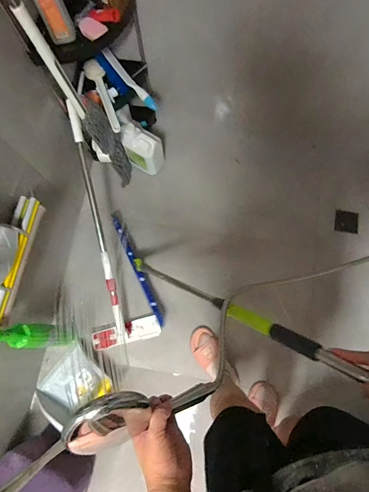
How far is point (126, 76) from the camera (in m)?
1.10
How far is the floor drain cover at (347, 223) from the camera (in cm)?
139.4
